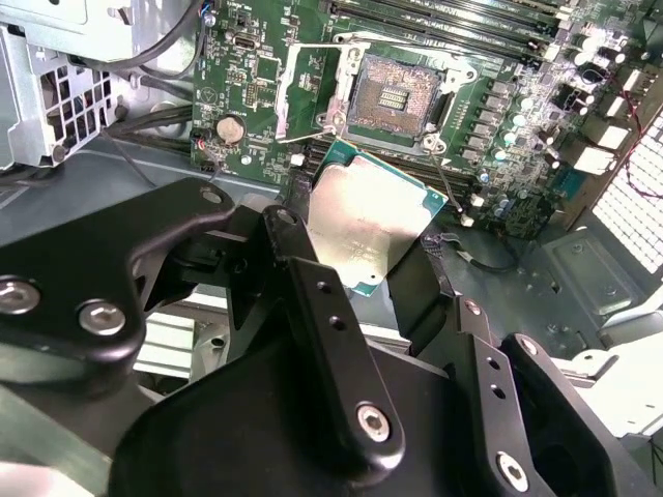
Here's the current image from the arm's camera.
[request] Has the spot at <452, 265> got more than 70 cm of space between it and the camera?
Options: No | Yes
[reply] No
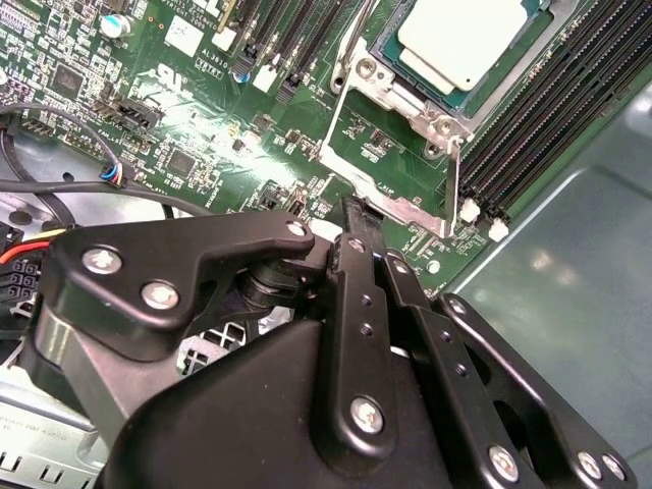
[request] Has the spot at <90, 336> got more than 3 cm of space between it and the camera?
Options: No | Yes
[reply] Yes
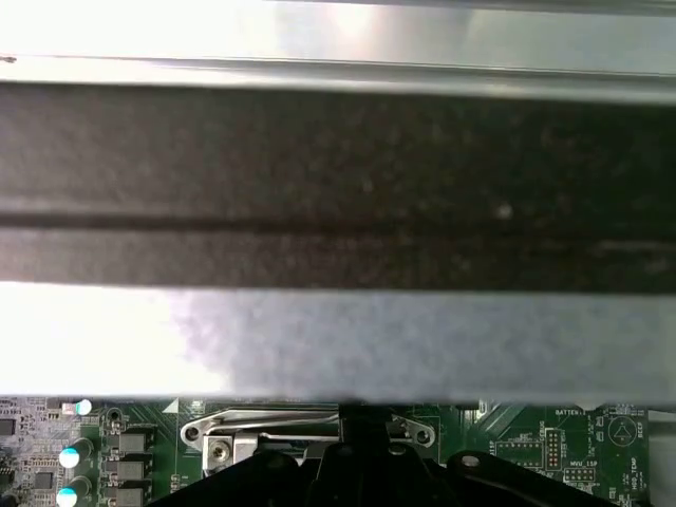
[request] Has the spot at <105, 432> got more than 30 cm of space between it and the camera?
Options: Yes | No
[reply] No
